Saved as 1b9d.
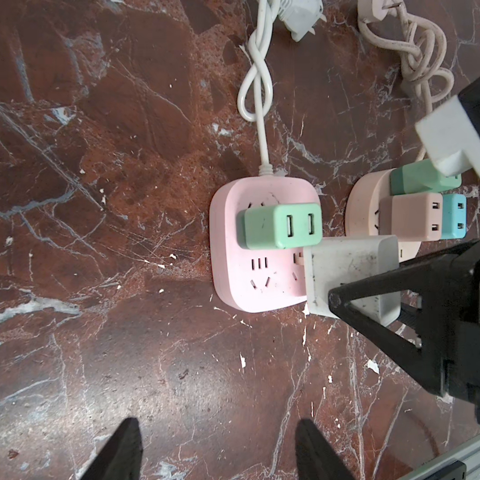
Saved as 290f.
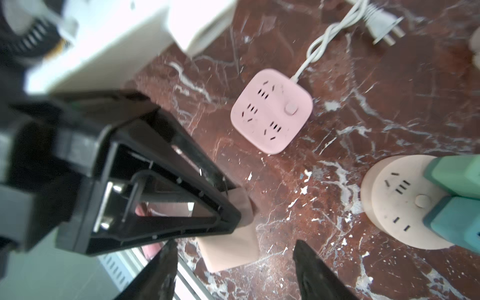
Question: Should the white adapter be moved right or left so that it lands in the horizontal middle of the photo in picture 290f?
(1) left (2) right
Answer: (1) left

